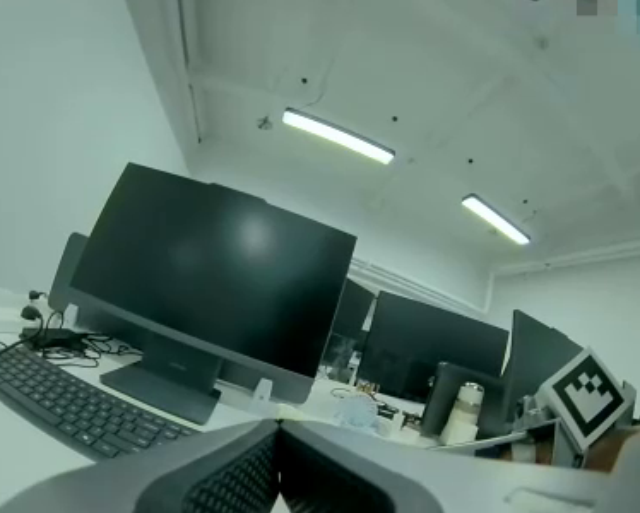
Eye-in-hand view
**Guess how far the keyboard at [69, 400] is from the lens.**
around 20 centimeters

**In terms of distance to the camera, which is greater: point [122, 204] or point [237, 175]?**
point [237, 175]

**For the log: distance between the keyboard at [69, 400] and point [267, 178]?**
around 354 centimeters

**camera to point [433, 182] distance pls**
around 347 centimeters

